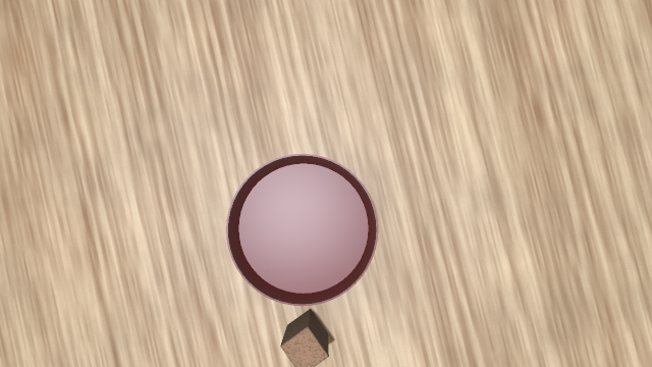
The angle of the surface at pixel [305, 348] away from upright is 90 degrees.
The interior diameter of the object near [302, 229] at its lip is 113 millimetres.
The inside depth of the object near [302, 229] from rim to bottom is 28 millimetres.
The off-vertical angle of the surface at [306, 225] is 90 degrees.
